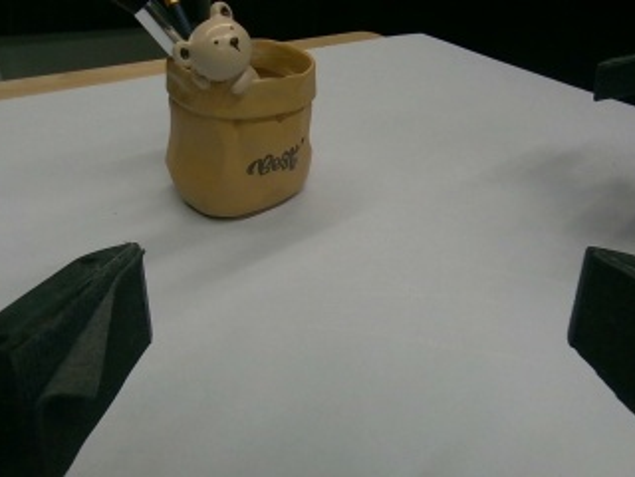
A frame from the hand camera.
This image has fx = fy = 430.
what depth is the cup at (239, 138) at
21.4 cm
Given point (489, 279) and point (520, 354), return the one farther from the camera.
point (489, 279)
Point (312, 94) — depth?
23.3 cm
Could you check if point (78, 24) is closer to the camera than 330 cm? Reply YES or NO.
YES
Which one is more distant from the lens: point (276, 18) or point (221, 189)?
point (276, 18)
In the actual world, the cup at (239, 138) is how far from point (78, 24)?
155.5 cm
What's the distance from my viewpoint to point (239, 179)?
22.6 cm
